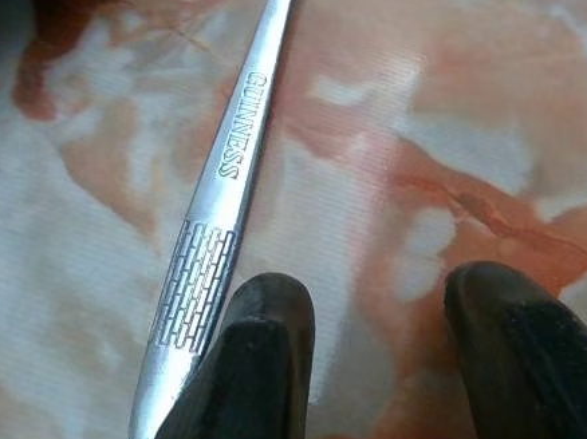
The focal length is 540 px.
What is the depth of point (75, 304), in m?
0.11
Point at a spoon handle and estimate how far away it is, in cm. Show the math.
Position in the image: (219, 212)
Edges: (193, 197), (246, 213)
Span in pixels = √((246 - 193)² + (213 - 197)²) = 55 px
Real span ≈ 1.2 cm
Depth = focal length × real span / span in pixels = 540 × 1.2 / 55 = 11.8 cm
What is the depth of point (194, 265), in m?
0.11
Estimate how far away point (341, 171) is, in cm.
12.9
